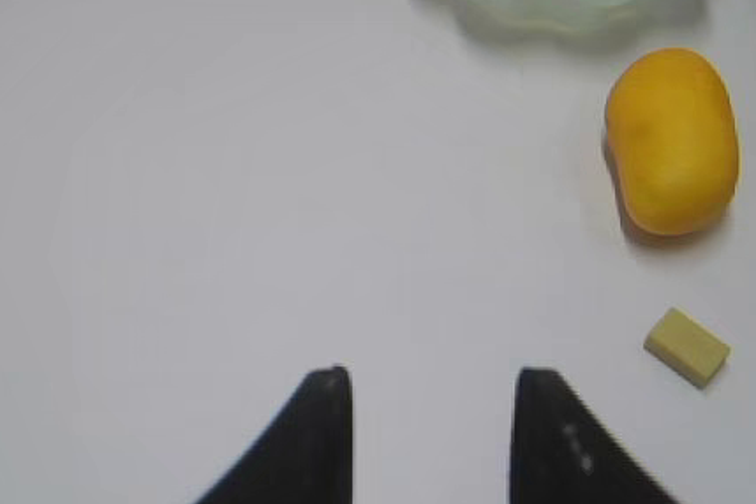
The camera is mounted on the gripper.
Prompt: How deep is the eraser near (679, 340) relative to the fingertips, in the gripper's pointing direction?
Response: I'd say 9.7 in.

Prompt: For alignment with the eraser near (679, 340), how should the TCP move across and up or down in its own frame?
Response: Aligning the claw with the eraser near (679, 340) in the tool frame takes 4.6 in right and 4.9 in down.

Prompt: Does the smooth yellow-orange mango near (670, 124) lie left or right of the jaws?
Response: Confirmed: right.

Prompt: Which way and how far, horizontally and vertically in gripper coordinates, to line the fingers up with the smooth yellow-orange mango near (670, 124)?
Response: The gripper should go 4.9 in right and 1.7 in down.

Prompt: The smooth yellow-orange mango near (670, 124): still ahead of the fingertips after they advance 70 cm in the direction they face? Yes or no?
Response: no

